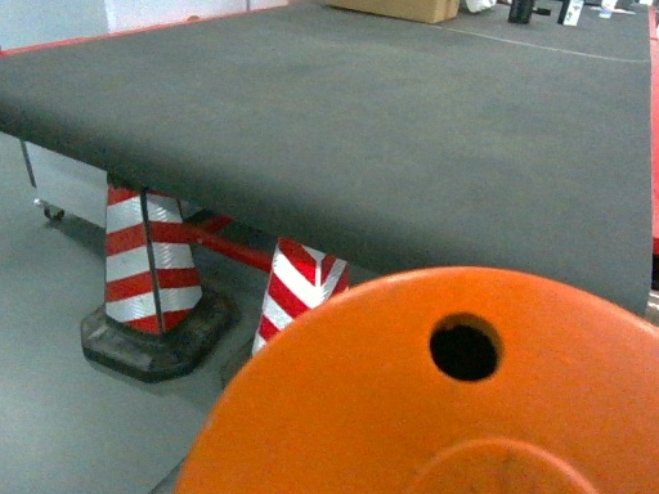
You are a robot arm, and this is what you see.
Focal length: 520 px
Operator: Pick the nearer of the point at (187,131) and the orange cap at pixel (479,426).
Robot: The orange cap at pixel (479,426), I think.
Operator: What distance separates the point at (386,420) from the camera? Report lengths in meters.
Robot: About 0.076 meters from the camera.
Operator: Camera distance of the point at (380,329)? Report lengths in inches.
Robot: Roughly 3.3 inches.
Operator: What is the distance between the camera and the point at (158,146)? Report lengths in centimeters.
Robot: Roughly 80.5 centimeters.
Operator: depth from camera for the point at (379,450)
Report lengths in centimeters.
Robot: It's roughly 7.4 centimeters from the lens.
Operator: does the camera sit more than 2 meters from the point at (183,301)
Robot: no
